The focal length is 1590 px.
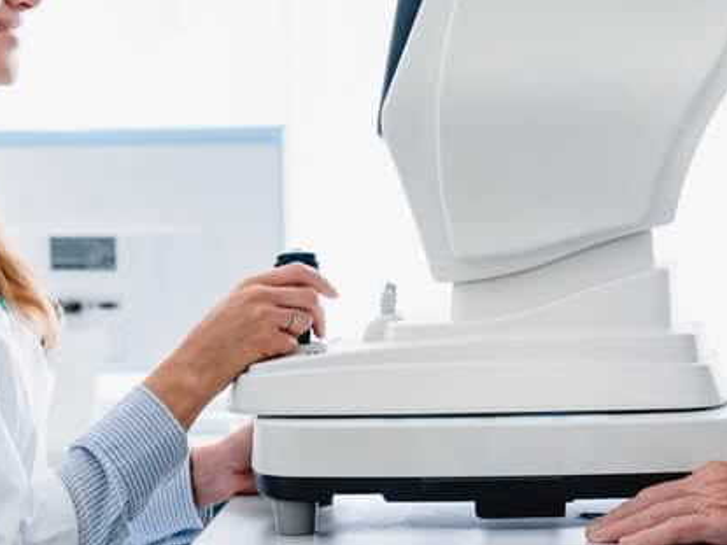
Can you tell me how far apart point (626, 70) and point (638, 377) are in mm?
223

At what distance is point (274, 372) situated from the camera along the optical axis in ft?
3.77

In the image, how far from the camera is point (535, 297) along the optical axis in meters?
1.18

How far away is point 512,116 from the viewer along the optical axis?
1.15 m

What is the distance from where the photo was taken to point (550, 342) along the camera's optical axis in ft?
3.75

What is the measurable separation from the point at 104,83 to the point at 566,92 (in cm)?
206

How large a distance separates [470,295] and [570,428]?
0.48 ft

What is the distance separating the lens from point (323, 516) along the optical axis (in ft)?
3.87

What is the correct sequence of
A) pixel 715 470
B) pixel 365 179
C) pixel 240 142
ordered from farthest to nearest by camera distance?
pixel 365 179
pixel 240 142
pixel 715 470

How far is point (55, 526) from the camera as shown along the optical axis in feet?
3.86

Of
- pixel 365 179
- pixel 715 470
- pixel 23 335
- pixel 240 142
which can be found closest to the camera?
pixel 715 470

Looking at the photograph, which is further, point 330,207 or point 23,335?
point 330,207

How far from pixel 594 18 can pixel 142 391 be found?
1.50ft

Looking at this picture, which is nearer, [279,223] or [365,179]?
[279,223]

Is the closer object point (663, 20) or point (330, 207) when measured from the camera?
point (663, 20)

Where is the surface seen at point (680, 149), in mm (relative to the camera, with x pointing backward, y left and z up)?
(-1170, -235, 91)

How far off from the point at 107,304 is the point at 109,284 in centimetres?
3

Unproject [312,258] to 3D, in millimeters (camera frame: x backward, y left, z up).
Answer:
(-1288, 40, 11)

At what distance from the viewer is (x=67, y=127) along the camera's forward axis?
122 inches

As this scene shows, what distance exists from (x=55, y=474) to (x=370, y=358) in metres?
0.28

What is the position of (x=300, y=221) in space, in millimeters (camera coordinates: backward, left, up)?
(-3028, 117, 96)

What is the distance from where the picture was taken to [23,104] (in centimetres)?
310

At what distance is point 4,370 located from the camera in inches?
51.7
